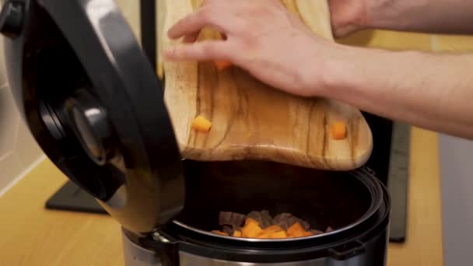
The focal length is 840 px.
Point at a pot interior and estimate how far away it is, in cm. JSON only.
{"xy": [271, 194], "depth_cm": 94.3}
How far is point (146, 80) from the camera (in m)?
0.648
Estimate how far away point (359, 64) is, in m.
0.869
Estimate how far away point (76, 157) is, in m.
0.778
